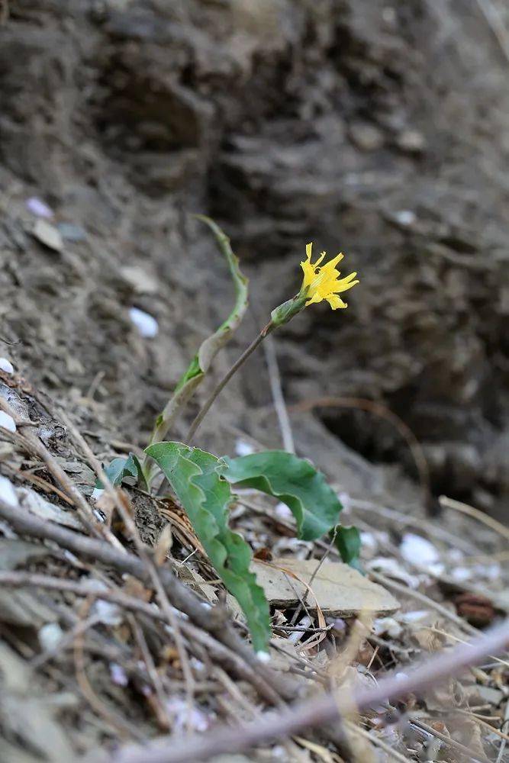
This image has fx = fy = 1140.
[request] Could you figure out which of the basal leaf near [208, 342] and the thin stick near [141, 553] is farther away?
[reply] basal leaf
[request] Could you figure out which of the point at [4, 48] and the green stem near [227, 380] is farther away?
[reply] point at [4, 48]
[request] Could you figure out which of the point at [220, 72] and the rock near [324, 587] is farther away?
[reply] point at [220, 72]
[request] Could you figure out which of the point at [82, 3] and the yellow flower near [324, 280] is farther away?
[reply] point at [82, 3]
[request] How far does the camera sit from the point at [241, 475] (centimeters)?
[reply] 47.6
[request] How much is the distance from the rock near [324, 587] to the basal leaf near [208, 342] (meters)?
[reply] 0.115
